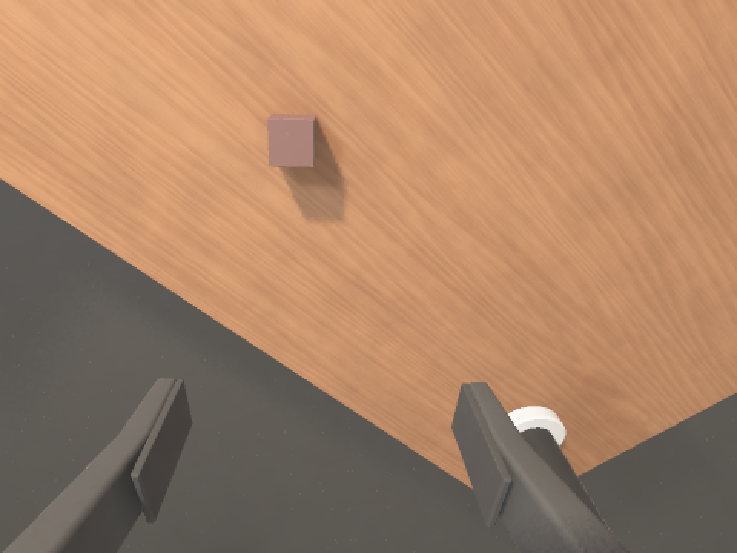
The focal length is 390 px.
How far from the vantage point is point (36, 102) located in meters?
0.327

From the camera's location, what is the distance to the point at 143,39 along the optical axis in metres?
0.316

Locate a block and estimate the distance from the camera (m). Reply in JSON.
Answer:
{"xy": [290, 140], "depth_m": 0.332}

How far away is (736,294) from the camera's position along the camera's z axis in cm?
50.7

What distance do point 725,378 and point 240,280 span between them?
2.120 ft

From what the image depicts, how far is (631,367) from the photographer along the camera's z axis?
1.809 feet

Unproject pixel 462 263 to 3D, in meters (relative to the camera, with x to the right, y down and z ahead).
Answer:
(0.102, -0.015, 0.453)

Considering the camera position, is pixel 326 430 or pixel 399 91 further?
pixel 326 430

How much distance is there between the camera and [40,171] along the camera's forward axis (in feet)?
1.165

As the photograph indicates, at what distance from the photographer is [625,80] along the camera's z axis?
379mm

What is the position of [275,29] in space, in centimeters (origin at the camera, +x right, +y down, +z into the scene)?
(-8.2, -21.2, 32.6)

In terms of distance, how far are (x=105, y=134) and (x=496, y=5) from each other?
37.1 centimetres

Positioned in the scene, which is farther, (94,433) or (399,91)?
(94,433)

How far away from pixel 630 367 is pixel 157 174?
62.2 centimetres

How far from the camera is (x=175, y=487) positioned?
203.8cm

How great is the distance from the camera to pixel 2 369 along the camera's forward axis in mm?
1566

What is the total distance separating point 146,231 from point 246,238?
0.357 ft

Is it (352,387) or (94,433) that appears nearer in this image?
(352,387)
